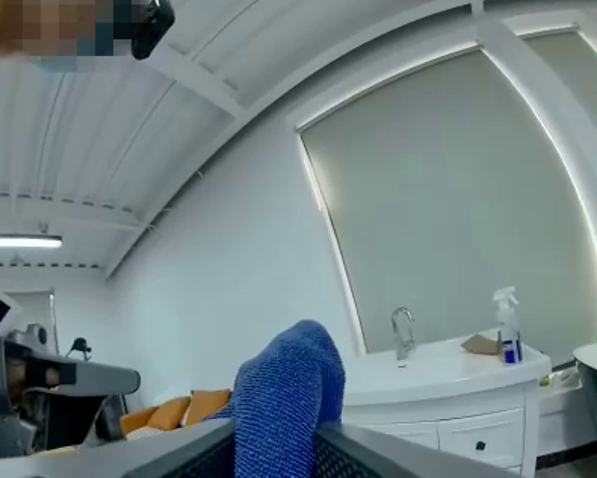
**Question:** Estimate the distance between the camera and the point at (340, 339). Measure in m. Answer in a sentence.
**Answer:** The distance between the lens and the point at (340, 339) is 1.26 meters.

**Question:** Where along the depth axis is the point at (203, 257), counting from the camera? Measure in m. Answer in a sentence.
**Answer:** The point at (203, 257) lies at roughly 2.06 meters from the camera.

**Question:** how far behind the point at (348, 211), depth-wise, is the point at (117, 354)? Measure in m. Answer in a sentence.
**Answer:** Depth-wise, the point at (117, 354) exceeds the point at (348, 211) by 1.28 meters.

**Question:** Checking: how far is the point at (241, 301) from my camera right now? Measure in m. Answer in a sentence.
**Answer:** The estimated depth of the point at (241, 301) from the camera is 1.73 meters.

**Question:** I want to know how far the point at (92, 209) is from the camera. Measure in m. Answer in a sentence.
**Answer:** From the lens, the point at (92, 209) is about 2.17 meters away.

